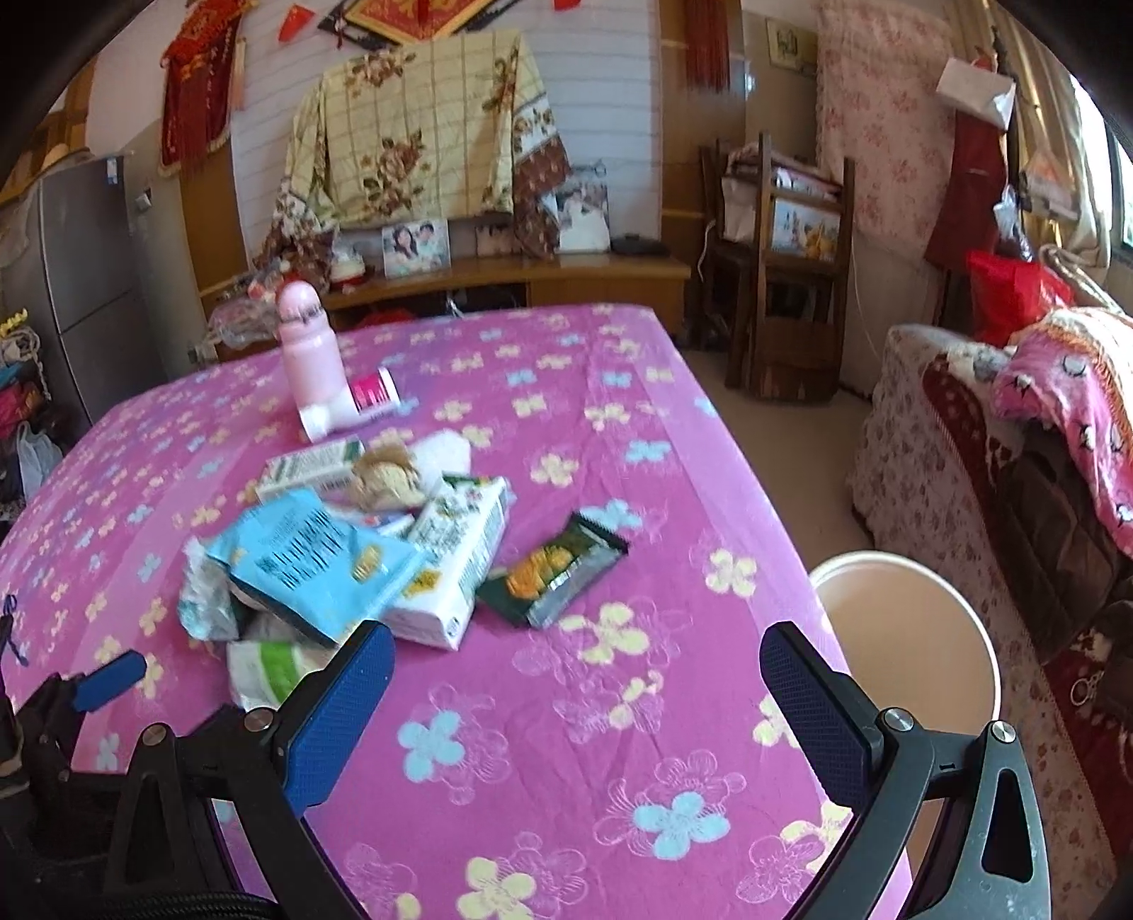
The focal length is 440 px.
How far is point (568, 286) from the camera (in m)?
1.300
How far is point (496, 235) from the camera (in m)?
1.408
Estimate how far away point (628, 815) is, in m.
0.164
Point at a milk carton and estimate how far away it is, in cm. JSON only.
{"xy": [461, 567], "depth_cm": 23.7}
